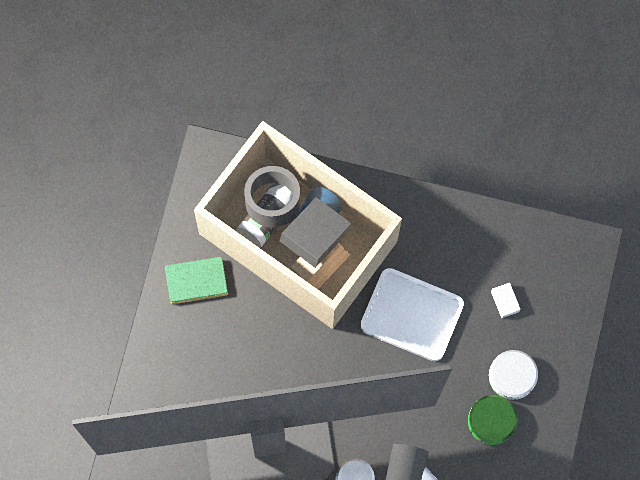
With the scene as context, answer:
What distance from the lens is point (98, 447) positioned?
3.054 meters

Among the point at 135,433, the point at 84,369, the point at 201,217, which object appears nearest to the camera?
the point at 135,433

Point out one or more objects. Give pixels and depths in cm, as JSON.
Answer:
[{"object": "sponge", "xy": [196, 280], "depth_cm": 332.8}, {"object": "monitor", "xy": [266, 424], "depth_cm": 300.9}]

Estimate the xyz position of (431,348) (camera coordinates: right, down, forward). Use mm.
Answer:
(200, 195, 3324)

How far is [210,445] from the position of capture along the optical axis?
3.270m

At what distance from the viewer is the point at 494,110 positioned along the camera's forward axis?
14.229 ft

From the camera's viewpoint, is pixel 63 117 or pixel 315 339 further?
pixel 63 117

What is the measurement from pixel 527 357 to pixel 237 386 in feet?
1.701

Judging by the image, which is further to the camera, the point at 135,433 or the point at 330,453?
the point at 330,453

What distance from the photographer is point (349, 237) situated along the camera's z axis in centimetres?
337.2

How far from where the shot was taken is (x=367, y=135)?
14.169 ft

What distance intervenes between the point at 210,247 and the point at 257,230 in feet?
0.447

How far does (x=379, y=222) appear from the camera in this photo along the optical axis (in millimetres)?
3282

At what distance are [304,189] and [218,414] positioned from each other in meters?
0.624

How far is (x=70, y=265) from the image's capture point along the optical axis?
423.6cm

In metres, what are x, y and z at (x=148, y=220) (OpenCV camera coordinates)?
(-0.395, -0.045, 4.264)

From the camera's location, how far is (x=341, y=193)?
10.756 ft

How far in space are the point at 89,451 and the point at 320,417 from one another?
1171 mm
